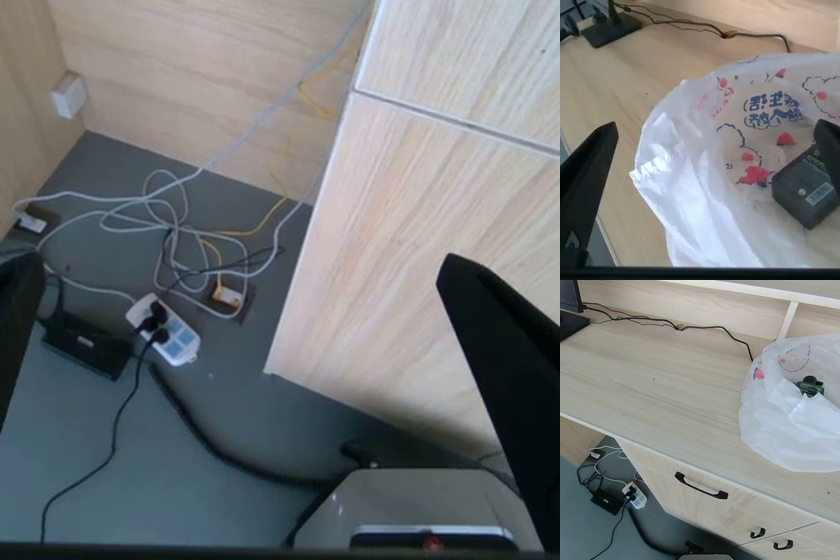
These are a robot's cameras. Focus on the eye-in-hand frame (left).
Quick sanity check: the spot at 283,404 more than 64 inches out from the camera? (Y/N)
N.
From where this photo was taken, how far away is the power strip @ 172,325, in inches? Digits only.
41.8
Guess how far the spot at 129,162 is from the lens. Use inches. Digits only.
49.2
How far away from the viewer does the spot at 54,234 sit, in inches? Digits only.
44.8
